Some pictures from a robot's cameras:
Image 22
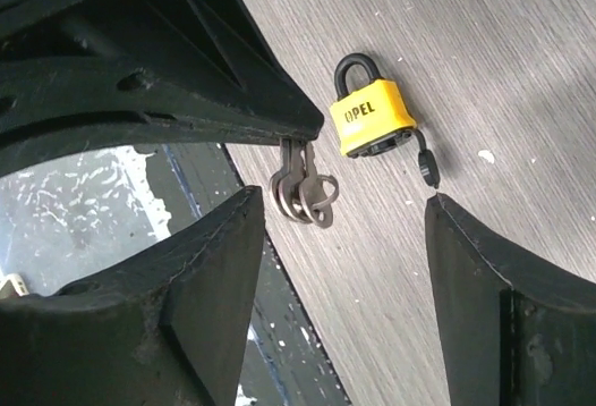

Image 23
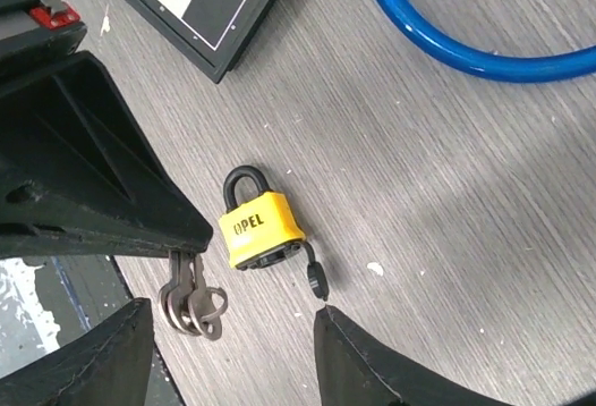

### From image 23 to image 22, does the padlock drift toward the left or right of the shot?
Right.

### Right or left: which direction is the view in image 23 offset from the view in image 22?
Right.

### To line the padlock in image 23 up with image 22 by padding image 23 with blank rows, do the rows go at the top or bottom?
Bottom.

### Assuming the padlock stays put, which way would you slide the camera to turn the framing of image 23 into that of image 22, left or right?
Left.

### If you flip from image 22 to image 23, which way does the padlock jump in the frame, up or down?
Down.

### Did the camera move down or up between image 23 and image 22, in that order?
Down.

